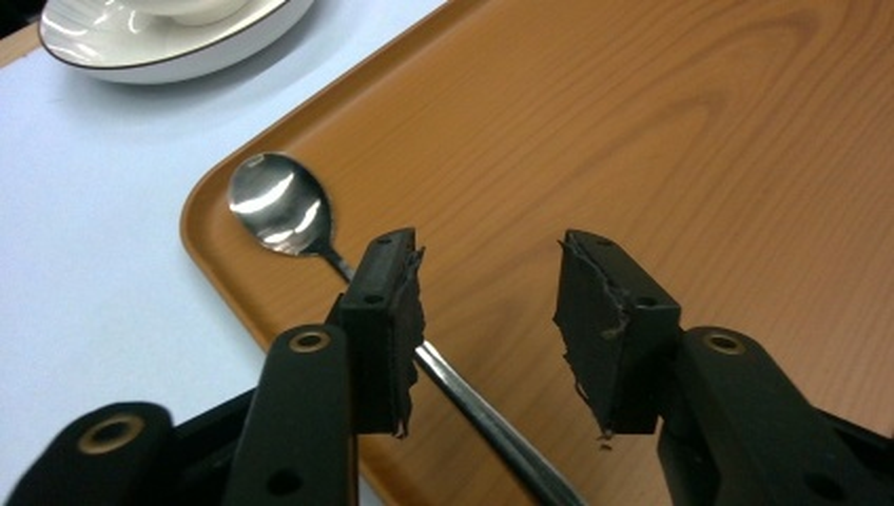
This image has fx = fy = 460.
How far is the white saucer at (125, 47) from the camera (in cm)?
27.2
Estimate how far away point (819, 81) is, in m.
0.20
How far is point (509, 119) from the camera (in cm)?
21.7
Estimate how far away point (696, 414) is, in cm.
6.5
